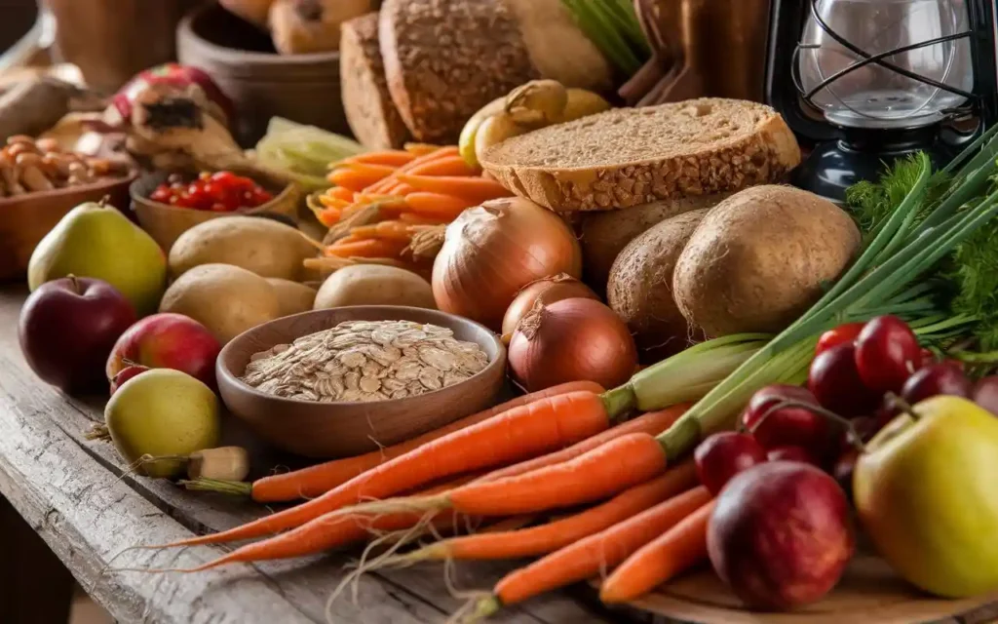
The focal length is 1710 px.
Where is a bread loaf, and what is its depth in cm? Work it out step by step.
Position in the image: (646, 155)
Endpoints: (487, 170), (795, 139)
Size in the image = √((795 - 487)² + (170 - 139)²) = 310 px
Actual size ≈ 16.7 cm
Depth = focal length × actual size / size in the image = 1710 × 16.7 / 310 = 92.1 cm
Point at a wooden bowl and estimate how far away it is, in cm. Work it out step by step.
Position in the image: (354, 415)
Endpoints: (221, 396), (503, 379)
Size in the image = √((503 - 221)² + (396 - 379)²) = 283 px
Actual size ≈ 13.0 cm
Depth = focal length × actual size / size in the image = 1710 × 13.0 / 283 = 78.6 cm
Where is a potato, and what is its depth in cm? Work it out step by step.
Position in the image: (762, 260)
Endpoints: (678, 306), (846, 214)
Size in the image = √((846 - 678)² + (306 - 214)²) = 192 px
Actual size ≈ 8.8 cm
Depth = focal length × actual size / size in the image = 1710 × 8.8 / 192 = 78.4 cm
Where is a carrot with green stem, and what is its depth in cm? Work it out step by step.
Position in the image: (523, 434)
Endpoints: (179, 542), (762, 338)
Size in the image = √((762 - 179)² + (542 - 338)²) = 618 px
Actual size ≈ 27.8 cm
Depth = focal length × actual size / size in the image = 1710 × 27.8 / 618 = 76.9 cm
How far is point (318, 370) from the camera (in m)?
0.81
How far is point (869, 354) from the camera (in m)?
0.70
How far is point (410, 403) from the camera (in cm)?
78.4
